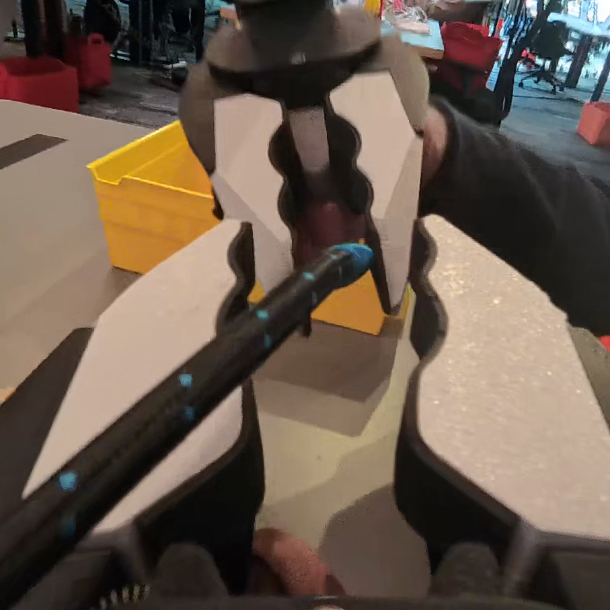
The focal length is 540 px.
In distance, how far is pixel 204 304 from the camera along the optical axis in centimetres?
9.8

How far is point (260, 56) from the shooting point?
0.680ft

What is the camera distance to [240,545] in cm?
30.9

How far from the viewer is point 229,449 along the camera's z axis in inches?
2.87

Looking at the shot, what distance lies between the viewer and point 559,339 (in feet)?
0.286

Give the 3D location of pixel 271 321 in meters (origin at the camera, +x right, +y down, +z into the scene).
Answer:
(-0.005, 0.002, 0.092)

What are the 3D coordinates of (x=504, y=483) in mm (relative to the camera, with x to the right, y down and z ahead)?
(25, 22, 67)

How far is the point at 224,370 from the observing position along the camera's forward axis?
75 millimetres

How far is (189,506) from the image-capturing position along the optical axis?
6.9 cm

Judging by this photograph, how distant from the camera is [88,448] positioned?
0.067 meters

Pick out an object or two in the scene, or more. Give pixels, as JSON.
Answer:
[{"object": "cable", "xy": [133, 440]}]

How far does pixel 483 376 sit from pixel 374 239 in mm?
78
